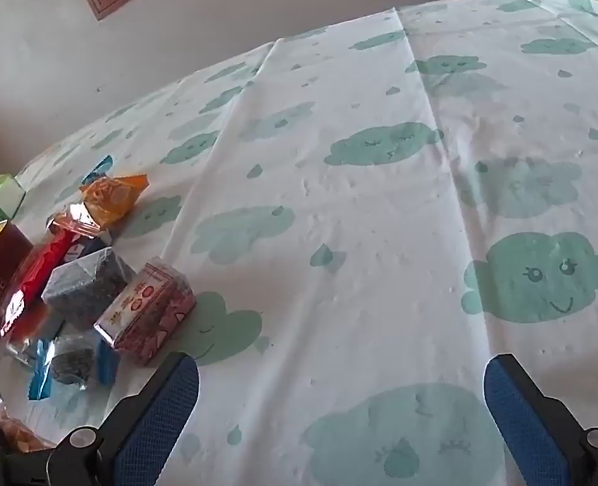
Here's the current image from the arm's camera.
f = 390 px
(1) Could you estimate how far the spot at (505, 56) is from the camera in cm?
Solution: It's 26.3 centimeters away.
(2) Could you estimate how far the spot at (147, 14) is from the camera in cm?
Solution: It's 110.9 centimeters away.
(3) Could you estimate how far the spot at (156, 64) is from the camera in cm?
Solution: It's 124.6 centimeters away.
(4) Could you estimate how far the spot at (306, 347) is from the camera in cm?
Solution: It's 15.5 centimeters away.
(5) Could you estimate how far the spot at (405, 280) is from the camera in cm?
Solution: It's 15.8 centimeters away.
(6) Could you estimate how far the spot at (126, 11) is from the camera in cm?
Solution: It's 110.5 centimeters away.
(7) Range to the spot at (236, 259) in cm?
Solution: 21.0 centimeters or so.
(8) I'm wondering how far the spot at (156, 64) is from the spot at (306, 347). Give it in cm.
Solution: Estimated: 139.5 centimeters.
